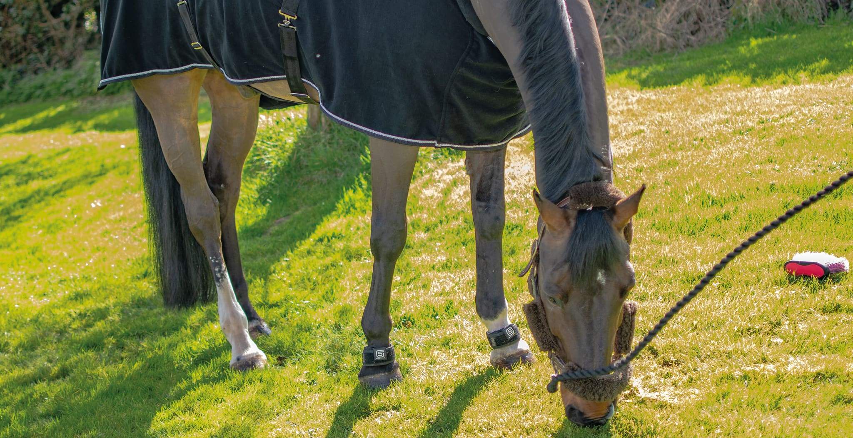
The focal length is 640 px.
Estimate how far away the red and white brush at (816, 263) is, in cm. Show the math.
Edge pixels: (784, 264), (849, 266)
Physical size across the line of sight: about 32.4 cm
Size in pixels = sqrt((849 - 784)^2 + (266 - 264)^2) = 65 px
Distance from the camera = focal length * physical size / size in pixels = 640 * 32.4 / 65 = 319.0 cm
